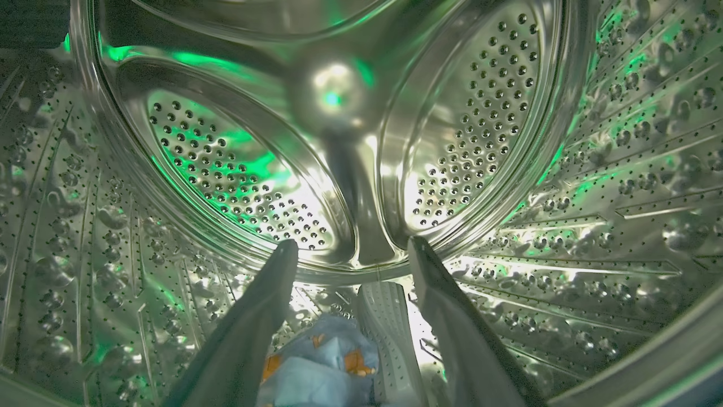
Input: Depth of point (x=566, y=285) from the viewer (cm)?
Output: 23.1 centimeters
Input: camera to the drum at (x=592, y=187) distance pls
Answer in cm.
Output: 23.4 centimeters
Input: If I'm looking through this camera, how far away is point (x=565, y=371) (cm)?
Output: 19.9 centimeters
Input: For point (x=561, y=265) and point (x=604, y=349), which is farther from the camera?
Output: point (x=561, y=265)
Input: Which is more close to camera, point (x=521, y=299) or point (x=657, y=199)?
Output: point (x=657, y=199)
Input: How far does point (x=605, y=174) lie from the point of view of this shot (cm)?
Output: 22.2 centimeters
